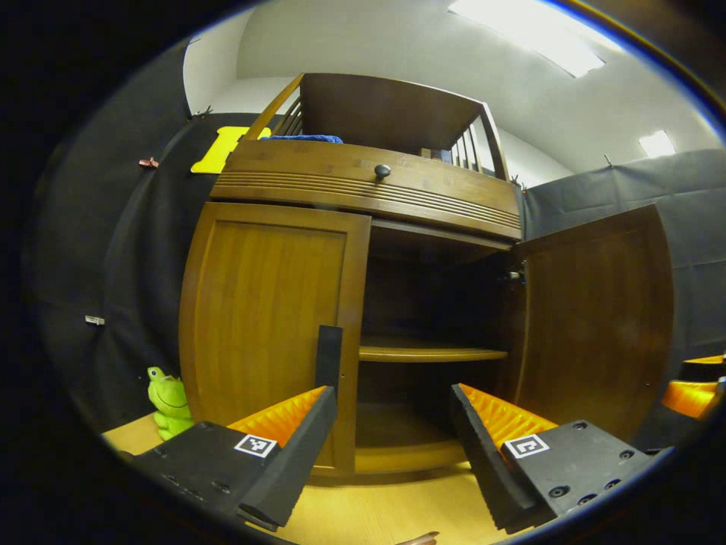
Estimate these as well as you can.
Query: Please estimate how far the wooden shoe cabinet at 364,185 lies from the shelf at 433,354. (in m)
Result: about 0.325m
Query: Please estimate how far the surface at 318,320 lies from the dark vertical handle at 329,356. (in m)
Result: about 0.058m
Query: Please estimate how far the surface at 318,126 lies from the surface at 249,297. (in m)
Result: about 0.828m
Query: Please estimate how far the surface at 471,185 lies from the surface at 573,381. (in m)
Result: about 0.429m
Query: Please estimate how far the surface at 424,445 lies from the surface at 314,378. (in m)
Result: about 0.373m
